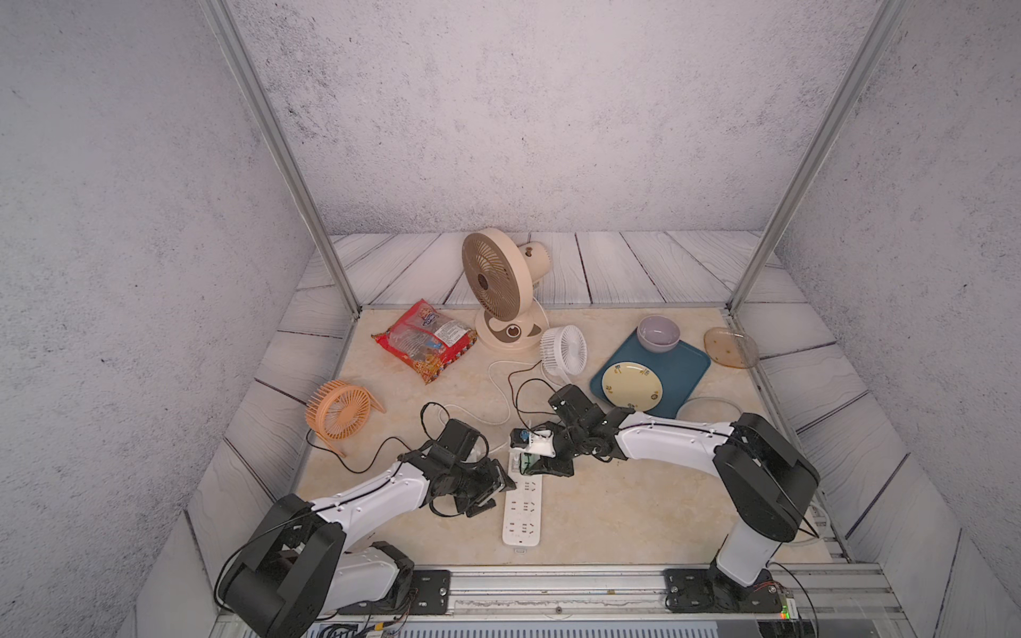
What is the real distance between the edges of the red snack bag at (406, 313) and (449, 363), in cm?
22.0
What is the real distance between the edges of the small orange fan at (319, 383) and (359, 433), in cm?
14.8
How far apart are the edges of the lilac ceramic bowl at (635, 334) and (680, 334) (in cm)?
12.1
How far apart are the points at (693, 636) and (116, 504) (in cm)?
91.2
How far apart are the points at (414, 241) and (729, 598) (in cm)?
103.3
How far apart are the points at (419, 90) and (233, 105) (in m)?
0.352
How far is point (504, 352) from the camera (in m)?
1.114
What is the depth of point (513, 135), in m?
0.894
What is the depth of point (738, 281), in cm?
119.5
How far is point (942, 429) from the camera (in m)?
0.653
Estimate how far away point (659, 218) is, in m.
1.048
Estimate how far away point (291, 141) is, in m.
0.893
